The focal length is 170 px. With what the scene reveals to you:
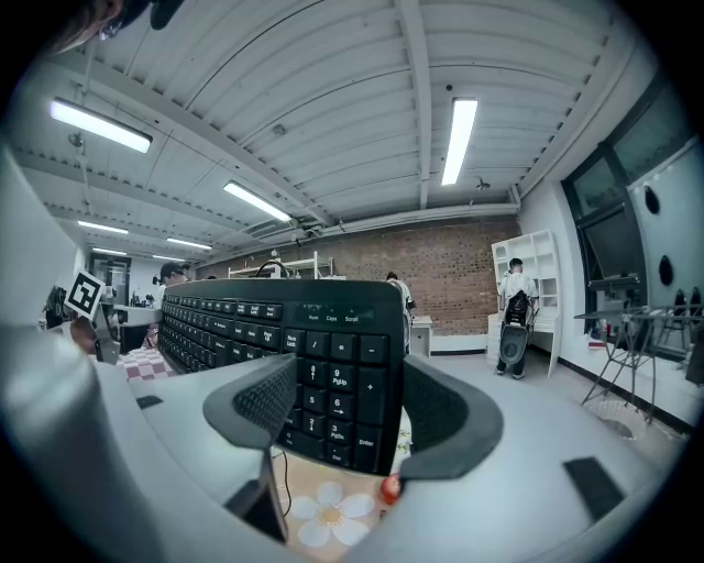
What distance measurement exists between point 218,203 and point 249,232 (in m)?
1.057

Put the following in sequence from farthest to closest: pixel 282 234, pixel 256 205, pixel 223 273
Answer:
pixel 223 273
pixel 282 234
pixel 256 205

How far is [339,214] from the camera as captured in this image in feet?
11.408

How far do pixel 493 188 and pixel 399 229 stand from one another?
6.455 ft

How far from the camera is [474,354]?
2.455 metres

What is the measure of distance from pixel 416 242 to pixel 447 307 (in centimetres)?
135.4

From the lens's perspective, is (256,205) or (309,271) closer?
(256,205)

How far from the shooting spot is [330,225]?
356.4 centimetres

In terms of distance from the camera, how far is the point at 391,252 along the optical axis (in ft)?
10.565

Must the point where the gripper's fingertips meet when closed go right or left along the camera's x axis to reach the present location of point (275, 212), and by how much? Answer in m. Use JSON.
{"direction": "left", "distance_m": 1.180}

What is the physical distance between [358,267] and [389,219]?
3.803ft

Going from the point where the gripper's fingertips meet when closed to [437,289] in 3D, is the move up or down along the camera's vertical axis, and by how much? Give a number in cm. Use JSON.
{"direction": "down", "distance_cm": 18.6}

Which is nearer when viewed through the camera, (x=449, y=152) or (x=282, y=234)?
(x=449, y=152)

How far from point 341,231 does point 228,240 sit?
3481mm

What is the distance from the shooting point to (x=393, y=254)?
3203 millimetres

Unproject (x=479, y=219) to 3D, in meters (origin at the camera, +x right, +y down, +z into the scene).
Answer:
(2.492, -1.116, 2.666)

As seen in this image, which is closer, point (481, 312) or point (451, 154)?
point (451, 154)

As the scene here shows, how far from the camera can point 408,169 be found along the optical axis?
6.851 feet

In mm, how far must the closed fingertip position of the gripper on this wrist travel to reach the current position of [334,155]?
2334

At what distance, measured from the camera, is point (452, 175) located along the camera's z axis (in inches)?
64.50

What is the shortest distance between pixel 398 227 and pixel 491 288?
2.128 metres

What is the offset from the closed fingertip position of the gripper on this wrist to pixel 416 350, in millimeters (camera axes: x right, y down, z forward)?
(1200, 1279, 2652)

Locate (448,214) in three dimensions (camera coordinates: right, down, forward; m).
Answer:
(1.763, -1.117, 2.654)

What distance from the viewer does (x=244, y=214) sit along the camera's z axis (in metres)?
3.065

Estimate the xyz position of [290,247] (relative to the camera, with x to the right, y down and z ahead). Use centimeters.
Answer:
(-153.7, -74.7, 413.1)

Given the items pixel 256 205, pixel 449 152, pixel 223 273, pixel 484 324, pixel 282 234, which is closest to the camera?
pixel 449 152

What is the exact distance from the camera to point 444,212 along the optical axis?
101.04 inches
